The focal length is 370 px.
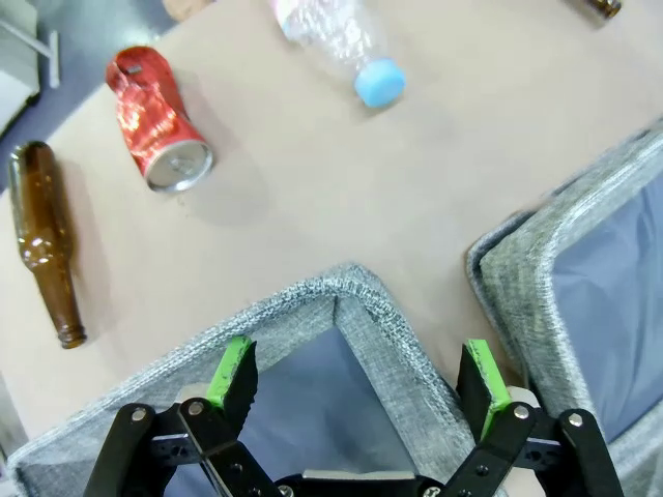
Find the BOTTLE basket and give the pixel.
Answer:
(311, 300)

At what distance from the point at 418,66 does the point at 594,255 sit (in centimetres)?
19.5

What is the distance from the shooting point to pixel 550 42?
9.95 inches

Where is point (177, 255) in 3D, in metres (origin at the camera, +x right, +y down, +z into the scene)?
(-0.118, -0.009, 0.257)

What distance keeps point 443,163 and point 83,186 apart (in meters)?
0.301

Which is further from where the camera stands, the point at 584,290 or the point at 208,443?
the point at 584,290

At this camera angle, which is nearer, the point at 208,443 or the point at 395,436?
the point at 208,443

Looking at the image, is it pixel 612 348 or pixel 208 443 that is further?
pixel 612 348

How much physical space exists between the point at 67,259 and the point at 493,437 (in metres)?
0.321

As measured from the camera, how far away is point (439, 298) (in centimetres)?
24.1

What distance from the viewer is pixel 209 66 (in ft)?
0.888

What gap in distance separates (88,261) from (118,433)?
24.0 centimetres

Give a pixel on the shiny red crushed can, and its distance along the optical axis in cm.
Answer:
(155, 117), 22.6 cm

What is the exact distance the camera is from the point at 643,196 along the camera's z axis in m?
0.228

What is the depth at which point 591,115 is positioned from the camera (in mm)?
244

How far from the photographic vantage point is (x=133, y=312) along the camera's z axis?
0.255m

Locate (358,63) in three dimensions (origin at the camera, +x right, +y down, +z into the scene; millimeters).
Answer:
(15, -159, 261)

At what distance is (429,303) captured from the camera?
241 mm

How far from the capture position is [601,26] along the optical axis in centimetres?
25.1
